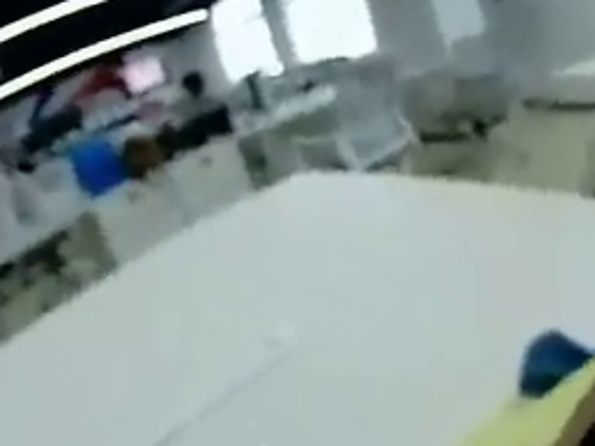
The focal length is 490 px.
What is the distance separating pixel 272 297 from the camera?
630 millimetres

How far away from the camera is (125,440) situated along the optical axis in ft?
1.45

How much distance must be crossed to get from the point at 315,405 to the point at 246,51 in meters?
7.06

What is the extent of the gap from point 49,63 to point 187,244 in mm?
6650

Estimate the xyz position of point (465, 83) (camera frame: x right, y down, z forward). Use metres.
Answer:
(1.112, -1.005, 3.160)

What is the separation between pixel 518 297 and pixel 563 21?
4.79m

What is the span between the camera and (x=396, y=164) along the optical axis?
8.191 ft

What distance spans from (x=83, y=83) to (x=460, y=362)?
292.88 inches

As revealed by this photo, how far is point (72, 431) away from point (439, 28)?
4091mm

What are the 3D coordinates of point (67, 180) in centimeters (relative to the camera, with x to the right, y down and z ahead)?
(-111.8, -25.7, 221.4)

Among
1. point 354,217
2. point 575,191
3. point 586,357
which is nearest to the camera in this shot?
point 586,357

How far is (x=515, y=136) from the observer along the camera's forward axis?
155.76 inches

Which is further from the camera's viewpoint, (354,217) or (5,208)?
(5,208)

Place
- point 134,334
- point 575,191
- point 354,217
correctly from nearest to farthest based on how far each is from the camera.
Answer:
point 134,334 < point 354,217 < point 575,191

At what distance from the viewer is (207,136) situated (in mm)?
2597

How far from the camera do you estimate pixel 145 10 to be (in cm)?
659.2

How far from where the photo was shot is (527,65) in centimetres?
459.5

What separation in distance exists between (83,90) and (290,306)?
718.1 centimetres

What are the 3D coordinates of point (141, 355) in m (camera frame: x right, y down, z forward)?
(-0.207, 0.164, 0.601)

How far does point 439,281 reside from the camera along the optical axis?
0.54m

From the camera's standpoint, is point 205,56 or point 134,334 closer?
point 134,334

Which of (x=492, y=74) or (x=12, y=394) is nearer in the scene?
(x=12, y=394)

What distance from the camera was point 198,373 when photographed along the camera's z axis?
20.31 inches
